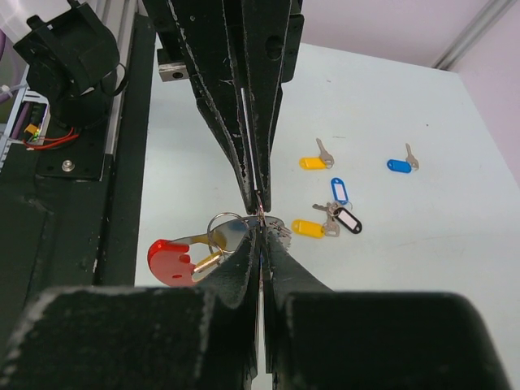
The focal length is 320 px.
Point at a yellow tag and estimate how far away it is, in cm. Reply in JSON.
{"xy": [305, 227], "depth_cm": 44.2}
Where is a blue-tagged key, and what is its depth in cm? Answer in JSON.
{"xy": [338, 186], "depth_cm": 49.6}
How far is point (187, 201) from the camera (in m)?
0.42
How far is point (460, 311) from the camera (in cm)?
3.3
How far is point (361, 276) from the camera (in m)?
0.43
